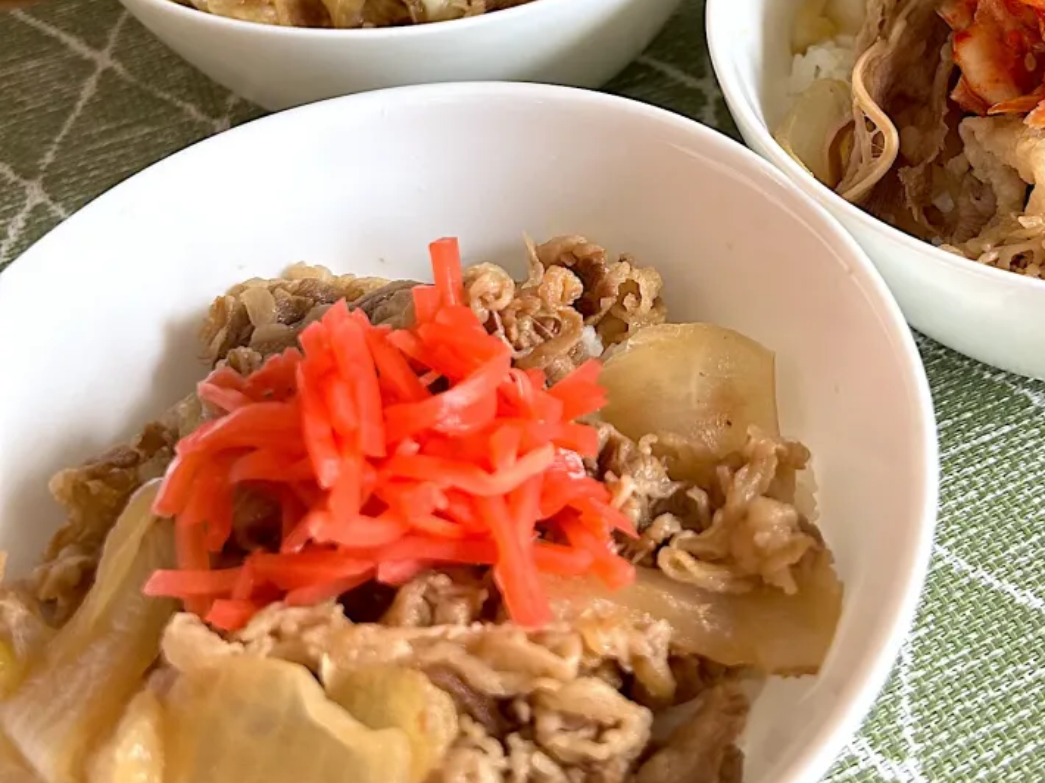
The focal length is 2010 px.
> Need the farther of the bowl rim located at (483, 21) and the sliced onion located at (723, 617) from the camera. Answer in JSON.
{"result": "bowl rim"}
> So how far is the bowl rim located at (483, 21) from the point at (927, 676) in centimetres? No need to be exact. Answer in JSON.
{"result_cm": 16}
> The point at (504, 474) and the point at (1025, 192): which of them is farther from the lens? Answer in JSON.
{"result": "point at (1025, 192)"}
